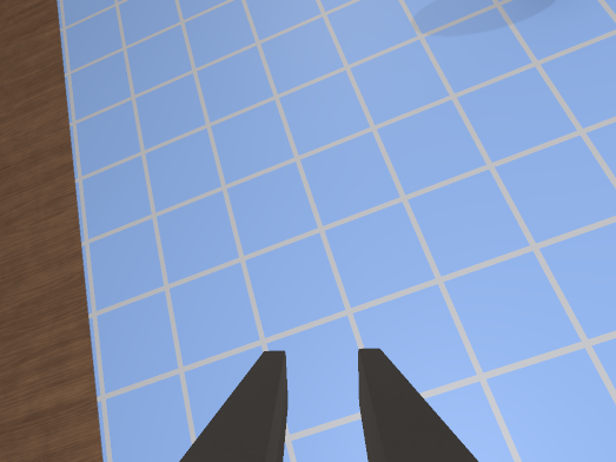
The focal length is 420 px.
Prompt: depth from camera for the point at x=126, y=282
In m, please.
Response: About 0.246 meters

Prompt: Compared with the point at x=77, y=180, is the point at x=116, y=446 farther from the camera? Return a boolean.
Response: False

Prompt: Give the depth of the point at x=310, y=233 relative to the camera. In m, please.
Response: About 0.230 meters

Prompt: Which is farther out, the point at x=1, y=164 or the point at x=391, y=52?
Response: The point at x=1, y=164

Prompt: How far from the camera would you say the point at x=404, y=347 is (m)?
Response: About 0.200 meters

